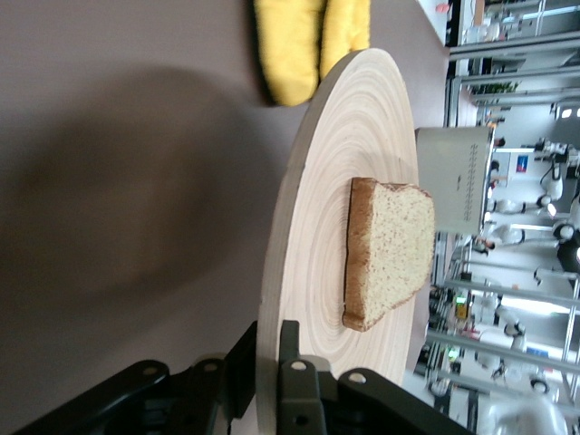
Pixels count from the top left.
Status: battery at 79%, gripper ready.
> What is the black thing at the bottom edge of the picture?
It is a black robotic gripper.
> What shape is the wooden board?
The wooden board is round.
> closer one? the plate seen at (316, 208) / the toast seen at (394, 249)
Should be the plate.
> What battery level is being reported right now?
The battery is at 79%.
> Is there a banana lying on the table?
No, there isn't.
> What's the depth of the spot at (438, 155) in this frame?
Maybe 787mm.
